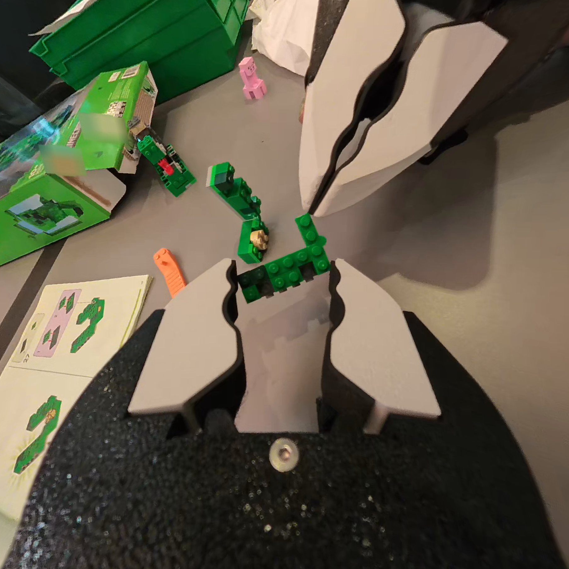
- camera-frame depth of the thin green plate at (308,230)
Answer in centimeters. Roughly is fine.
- 13 centimeters
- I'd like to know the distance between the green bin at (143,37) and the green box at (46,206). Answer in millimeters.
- 267 millimeters
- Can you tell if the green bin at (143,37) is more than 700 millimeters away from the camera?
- no
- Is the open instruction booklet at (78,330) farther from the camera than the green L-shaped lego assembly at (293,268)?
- yes
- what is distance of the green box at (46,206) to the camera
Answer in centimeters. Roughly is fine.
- 30 centimeters
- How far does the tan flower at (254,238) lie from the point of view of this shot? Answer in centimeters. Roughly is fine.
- 20 centimeters
